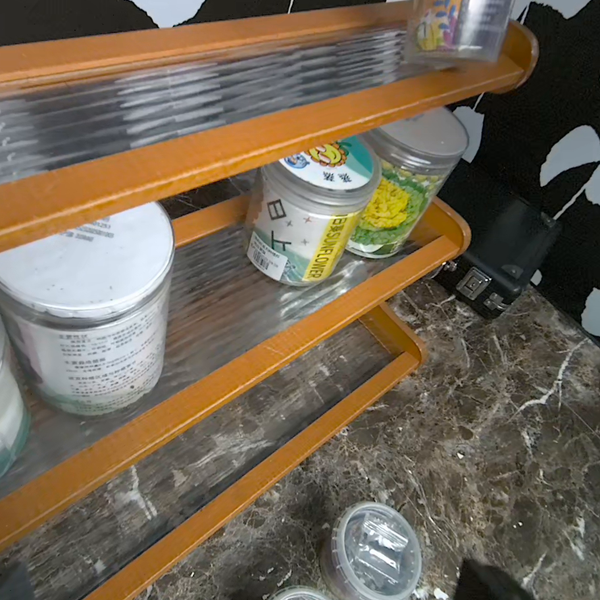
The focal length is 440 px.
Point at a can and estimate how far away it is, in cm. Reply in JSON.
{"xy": [310, 196], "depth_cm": 28.5}
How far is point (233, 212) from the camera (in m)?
0.377
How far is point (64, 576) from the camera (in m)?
0.344
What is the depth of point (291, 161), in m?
0.289
